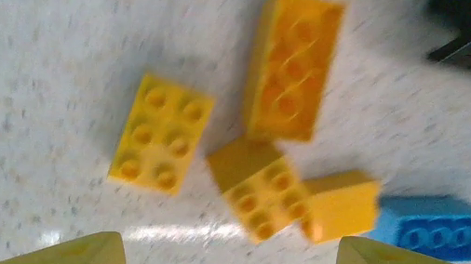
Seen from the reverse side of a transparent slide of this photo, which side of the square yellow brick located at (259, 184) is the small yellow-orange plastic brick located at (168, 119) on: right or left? right
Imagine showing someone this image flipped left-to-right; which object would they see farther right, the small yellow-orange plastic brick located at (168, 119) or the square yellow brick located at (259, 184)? the small yellow-orange plastic brick
